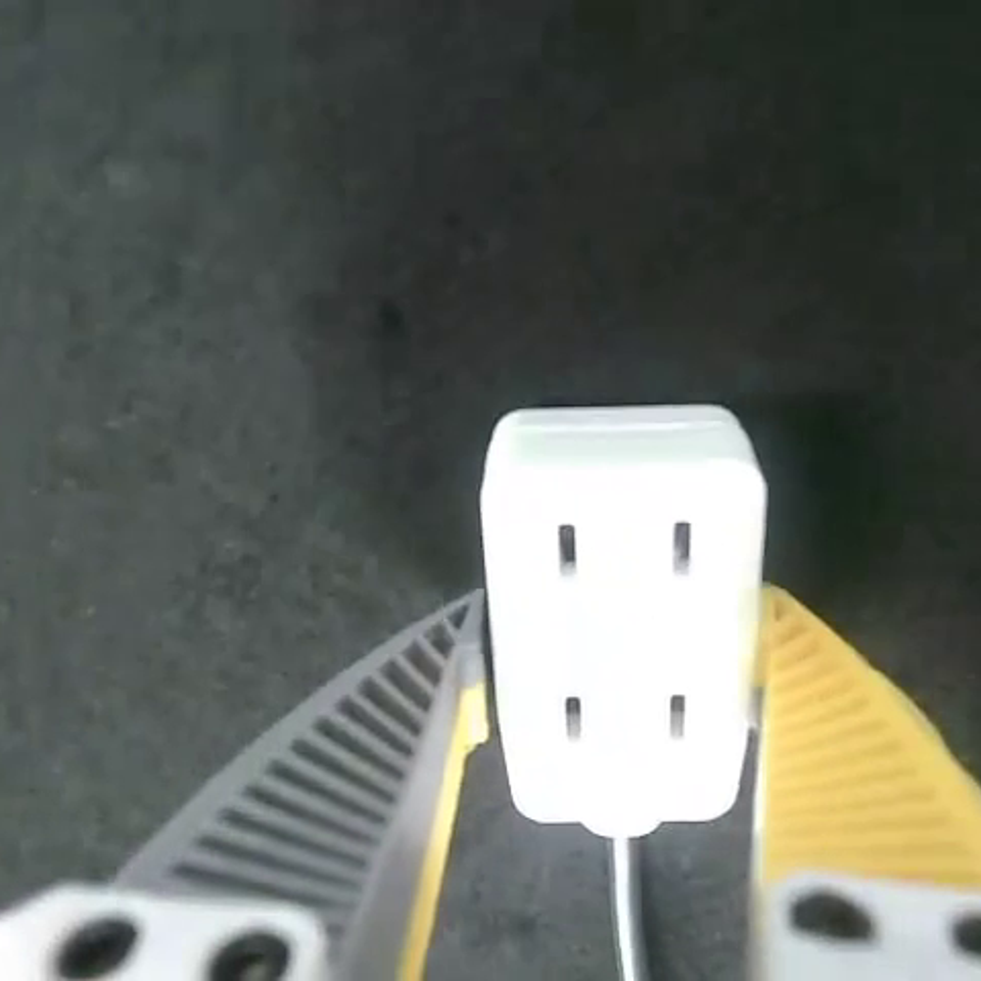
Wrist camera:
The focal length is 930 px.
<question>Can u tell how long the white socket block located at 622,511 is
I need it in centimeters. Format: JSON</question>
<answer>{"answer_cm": 5.3}</answer>
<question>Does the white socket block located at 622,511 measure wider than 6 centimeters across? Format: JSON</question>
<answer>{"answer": false}</answer>
